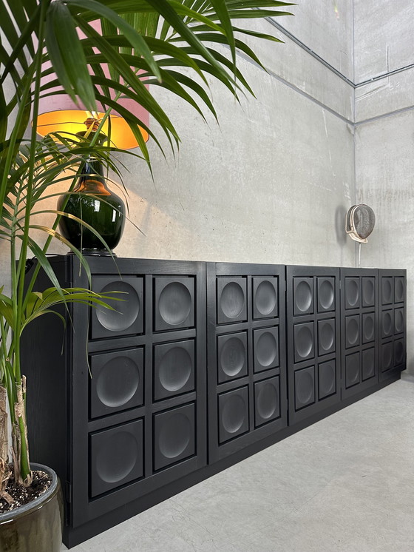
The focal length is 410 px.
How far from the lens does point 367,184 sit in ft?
13.1

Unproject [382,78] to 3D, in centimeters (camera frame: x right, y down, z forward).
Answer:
(167, -188, 390)

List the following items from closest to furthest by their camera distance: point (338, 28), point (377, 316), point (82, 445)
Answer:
point (82, 445), point (377, 316), point (338, 28)

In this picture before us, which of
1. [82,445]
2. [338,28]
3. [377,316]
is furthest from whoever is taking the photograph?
[338,28]

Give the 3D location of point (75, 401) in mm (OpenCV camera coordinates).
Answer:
(-422, 401, 1309)

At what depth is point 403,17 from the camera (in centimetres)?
378

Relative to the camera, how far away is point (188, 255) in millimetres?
2400

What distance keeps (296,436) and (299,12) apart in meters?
3.24

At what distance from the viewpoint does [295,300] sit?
229 centimetres

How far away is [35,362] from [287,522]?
42.2 inches

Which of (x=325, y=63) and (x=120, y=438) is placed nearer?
(x=120, y=438)

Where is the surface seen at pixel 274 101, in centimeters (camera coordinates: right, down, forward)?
(51, -130, 306)

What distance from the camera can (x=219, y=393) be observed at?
1.81 m

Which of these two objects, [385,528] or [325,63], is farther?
[325,63]

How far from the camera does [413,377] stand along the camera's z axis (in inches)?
140

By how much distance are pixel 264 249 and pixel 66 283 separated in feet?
6.00

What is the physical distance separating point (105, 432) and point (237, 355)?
74cm

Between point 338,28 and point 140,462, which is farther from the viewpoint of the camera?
point 338,28

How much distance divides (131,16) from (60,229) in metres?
0.82

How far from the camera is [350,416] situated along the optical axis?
2.59 meters

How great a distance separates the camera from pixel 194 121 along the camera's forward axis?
8.04ft

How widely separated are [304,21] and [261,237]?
1.96 metres

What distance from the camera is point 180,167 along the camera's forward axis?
2.37 m
